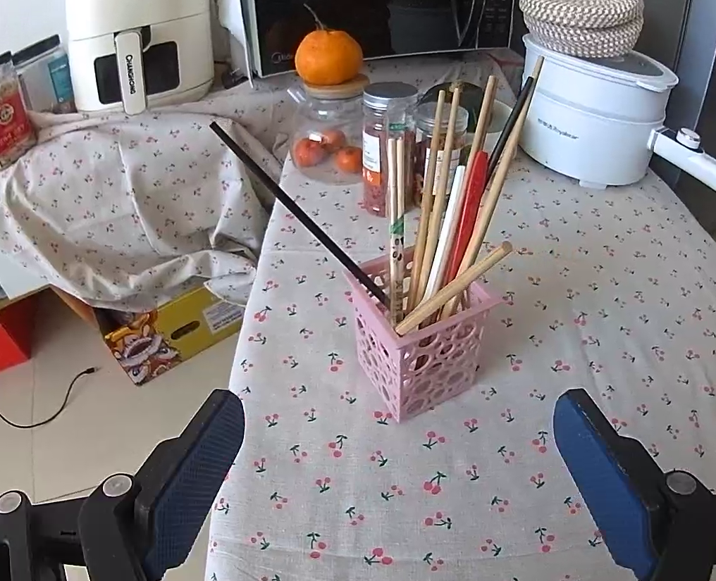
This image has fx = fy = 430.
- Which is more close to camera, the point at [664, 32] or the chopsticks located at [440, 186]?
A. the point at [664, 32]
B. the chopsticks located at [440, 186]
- B
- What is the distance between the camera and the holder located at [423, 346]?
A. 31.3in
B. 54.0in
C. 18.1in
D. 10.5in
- D
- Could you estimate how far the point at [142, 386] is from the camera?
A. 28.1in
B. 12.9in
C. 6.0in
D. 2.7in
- A
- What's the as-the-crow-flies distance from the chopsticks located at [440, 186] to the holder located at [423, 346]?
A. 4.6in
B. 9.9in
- A
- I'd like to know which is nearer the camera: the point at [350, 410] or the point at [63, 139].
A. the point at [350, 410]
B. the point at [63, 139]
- A
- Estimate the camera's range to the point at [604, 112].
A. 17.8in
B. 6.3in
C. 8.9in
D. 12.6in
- A
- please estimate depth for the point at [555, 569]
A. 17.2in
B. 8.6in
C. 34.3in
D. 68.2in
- B
